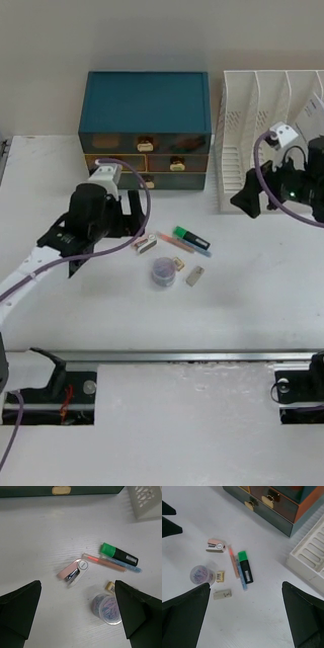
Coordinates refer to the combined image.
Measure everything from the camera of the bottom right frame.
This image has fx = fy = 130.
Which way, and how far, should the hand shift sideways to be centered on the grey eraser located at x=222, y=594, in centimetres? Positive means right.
-7.9
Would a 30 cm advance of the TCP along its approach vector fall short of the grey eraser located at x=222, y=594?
Nope.
